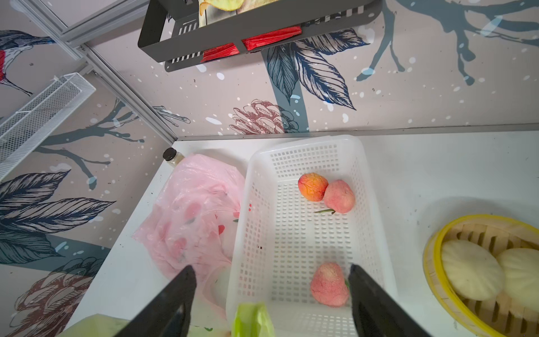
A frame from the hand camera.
Looking at this photo directly, which side of the picture is the round bamboo steamer on, left or right?
right

If the round bamboo steamer were knocked straight sideways toward the closer of the photo's left and right edges, which edge would it head for, left or right?
right

